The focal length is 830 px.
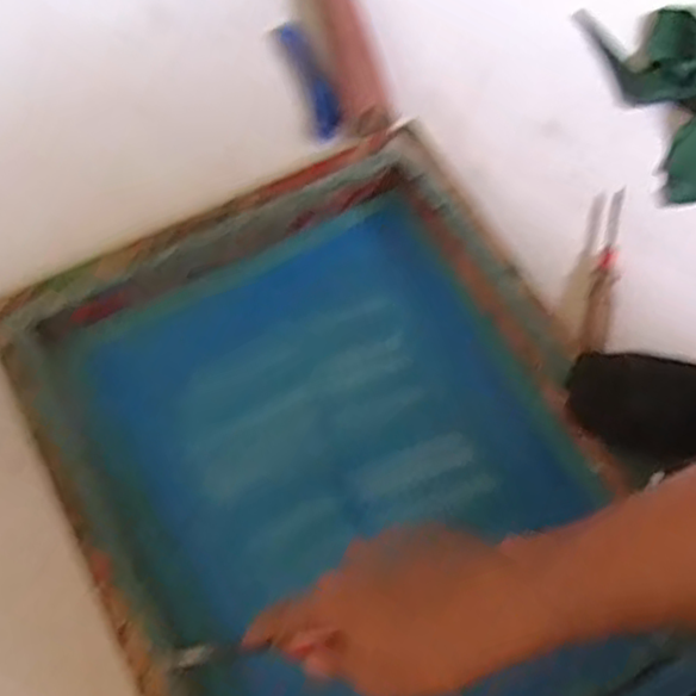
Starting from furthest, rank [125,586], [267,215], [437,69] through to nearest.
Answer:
[437,69] > [267,215] > [125,586]

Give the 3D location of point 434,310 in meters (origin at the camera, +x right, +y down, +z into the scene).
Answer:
(0.066, -0.029, 0.632)

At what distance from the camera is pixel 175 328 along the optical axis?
24.05 inches

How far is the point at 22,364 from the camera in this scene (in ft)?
1.900

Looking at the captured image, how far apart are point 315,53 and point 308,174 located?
12.8cm

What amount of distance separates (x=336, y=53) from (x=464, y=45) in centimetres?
12.9

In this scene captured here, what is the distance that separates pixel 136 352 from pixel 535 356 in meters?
0.290

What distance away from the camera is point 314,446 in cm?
60.2

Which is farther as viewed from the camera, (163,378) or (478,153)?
(478,153)

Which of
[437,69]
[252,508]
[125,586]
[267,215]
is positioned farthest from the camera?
[437,69]

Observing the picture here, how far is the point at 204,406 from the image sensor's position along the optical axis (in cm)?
60.0

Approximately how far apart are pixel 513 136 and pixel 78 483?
44.0 centimetres

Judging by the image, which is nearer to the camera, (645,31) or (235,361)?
(235,361)

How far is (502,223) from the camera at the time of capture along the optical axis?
2.121 ft

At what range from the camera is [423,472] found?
0.597 metres

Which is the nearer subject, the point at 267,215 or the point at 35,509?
the point at 35,509

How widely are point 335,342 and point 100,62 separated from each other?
349 millimetres

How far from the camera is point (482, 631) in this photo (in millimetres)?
392

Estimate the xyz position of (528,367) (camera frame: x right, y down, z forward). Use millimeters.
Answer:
(134, 15, 618)

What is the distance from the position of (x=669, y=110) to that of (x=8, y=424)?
0.589 m

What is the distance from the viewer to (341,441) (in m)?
0.604

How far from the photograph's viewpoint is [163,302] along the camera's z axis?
61.6 centimetres

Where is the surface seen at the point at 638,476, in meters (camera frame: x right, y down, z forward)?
(0.198, 0.087, 0.569)
